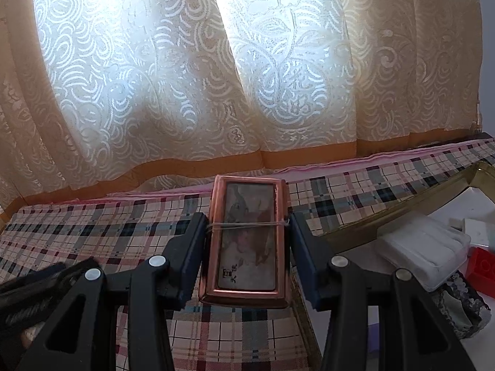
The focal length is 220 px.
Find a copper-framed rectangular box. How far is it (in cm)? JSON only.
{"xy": [277, 298], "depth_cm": 8.8}
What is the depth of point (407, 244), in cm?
13.4
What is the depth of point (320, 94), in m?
0.26
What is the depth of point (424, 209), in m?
0.17
